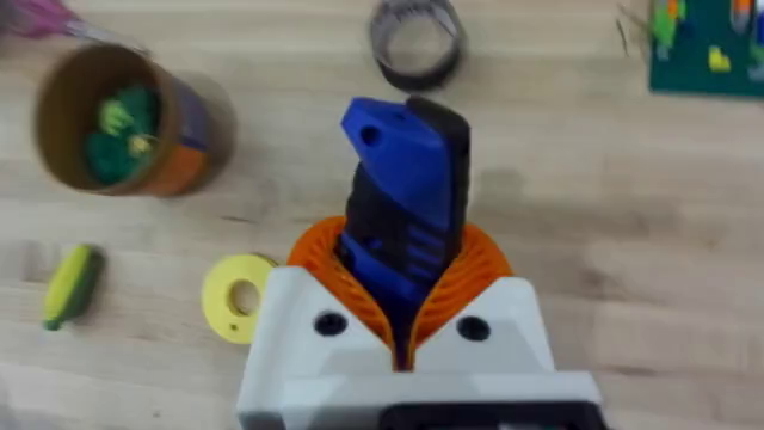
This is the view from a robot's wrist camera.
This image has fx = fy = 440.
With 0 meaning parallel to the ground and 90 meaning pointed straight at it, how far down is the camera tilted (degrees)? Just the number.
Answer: 79
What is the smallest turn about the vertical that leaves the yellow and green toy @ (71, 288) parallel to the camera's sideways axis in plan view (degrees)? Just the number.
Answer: 83
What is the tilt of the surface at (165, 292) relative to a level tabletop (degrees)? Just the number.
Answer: 0
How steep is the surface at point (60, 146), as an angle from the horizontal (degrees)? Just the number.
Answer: 79
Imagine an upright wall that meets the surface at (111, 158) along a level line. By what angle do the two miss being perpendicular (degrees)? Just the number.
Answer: 3
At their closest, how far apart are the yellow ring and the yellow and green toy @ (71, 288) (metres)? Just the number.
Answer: 0.13
